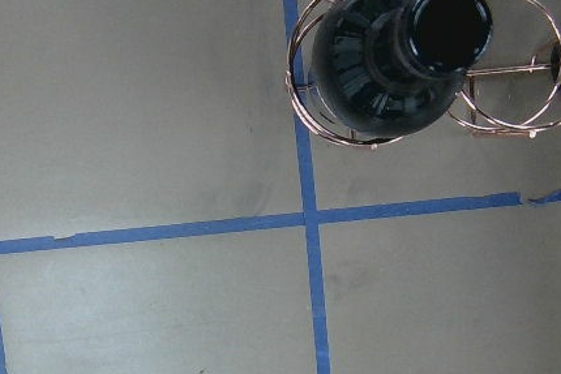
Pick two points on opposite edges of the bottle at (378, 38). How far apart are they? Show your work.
True size ≈ 6.9 cm
Edge pixels: (330, 9), (460, 89)
Size in the image = √((460 - 330)² + (89 - 9)²) = 153 px
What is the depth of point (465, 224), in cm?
44.3
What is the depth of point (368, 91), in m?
0.259
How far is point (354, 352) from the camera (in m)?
0.456
